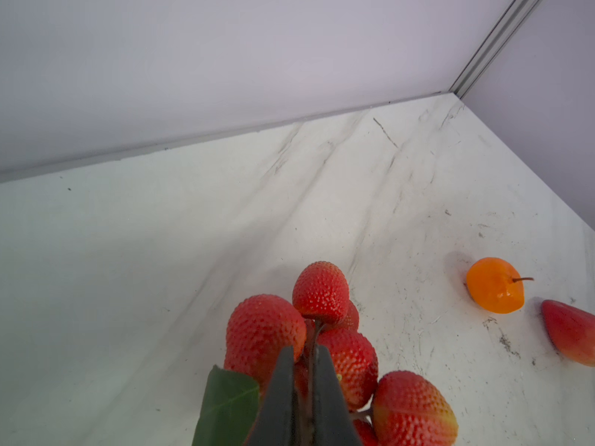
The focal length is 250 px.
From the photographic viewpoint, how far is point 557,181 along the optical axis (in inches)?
19.88

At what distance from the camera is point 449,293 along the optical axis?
30.4 cm

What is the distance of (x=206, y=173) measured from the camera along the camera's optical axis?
0.310m

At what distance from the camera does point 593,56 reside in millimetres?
422

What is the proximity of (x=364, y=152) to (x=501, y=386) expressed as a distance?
318 mm

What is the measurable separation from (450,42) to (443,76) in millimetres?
84

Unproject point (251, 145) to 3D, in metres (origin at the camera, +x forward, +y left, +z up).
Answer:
(0.349, 0.063, 0.101)

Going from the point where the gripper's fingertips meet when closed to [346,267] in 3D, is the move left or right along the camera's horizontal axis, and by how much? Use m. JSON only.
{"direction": "right", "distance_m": 0.055}

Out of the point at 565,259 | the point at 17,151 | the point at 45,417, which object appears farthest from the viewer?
the point at 565,259

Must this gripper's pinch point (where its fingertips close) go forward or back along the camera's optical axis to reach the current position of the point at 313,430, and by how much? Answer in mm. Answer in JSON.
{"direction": "back", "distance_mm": 27}

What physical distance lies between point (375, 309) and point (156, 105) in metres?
0.335

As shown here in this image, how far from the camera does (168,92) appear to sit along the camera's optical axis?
0.967 feet

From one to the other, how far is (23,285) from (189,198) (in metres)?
0.148

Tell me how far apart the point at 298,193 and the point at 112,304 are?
217 mm

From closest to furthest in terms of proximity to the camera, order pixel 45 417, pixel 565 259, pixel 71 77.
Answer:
1. pixel 45 417
2. pixel 71 77
3. pixel 565 259

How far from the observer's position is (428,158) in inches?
16.72

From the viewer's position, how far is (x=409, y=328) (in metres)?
0.271

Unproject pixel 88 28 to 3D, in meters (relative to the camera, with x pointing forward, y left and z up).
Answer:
(0.221, 0.180, 0.158)

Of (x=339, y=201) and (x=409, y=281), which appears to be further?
(x=339, y=201)

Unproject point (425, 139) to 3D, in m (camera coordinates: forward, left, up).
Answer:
(0.451, -0.236, 0.144)

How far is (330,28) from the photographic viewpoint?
0.329 meters

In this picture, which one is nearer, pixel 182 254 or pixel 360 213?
pixel 182 254

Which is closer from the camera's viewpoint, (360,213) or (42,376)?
(42,376)

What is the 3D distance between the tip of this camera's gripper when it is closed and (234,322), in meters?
0.038

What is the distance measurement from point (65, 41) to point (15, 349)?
0.779 ft

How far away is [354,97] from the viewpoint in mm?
460

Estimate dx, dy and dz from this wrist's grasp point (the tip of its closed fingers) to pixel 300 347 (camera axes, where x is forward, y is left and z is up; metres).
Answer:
(0.018, 0.001, -0.002)
